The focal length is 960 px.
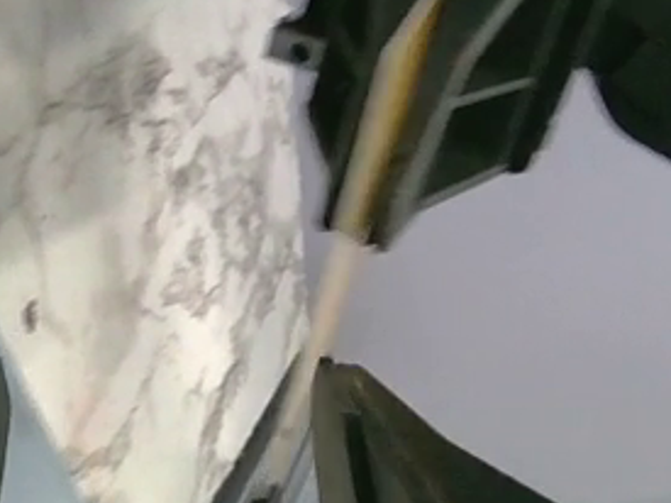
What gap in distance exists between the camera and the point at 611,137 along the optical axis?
71.1 cm

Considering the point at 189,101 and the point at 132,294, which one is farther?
the point at 189,101

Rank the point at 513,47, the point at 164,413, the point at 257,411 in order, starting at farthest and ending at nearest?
the point at 257,411 → the point at 164,413 → the point at 513,47

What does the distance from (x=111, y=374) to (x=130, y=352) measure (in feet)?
0.07

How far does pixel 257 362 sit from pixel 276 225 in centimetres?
10.5

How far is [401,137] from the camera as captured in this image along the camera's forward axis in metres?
0.19

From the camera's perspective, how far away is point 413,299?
75.3 centimetres

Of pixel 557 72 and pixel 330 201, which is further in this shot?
pixel 557 72

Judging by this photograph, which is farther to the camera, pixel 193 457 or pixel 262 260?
pixel 262 260

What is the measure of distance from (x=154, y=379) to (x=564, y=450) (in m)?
0.48

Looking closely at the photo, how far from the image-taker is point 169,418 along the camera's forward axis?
39.7 cm

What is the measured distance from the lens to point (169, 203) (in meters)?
0.40

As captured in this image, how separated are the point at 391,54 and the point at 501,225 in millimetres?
548

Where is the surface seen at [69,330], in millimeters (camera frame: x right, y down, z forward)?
(-85, 25, 297)

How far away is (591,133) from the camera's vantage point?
0.71m

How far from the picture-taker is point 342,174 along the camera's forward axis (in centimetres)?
18.8

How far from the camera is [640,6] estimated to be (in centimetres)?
29.4

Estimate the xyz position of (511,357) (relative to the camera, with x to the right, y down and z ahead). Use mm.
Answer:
(132, 82, 759)

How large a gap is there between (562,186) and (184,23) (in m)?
0.38

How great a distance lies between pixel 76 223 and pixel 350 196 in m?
0.15

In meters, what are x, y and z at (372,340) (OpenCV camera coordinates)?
(0.027, 0.070, 0.765)

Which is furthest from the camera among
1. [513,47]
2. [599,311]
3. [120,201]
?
[599,311]

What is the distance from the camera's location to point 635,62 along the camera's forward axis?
0.986 feet
